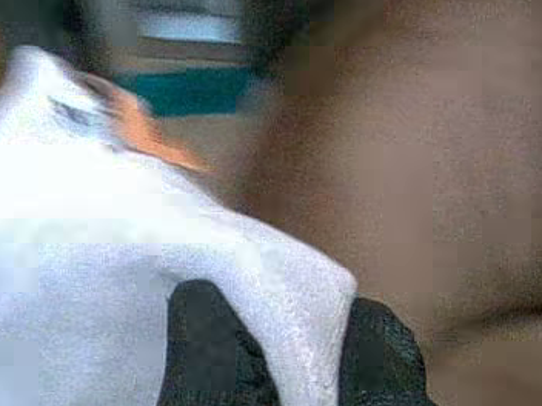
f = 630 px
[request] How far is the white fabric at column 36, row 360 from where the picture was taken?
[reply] 11.1 cm
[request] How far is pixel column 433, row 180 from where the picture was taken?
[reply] 51.9 cm
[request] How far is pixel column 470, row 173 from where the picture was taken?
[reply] 53.5 cm
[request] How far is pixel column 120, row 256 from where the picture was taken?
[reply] 10.1 cm
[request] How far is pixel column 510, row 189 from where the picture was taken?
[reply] 55.2 cm
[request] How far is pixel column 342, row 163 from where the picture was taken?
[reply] 48.8 cm
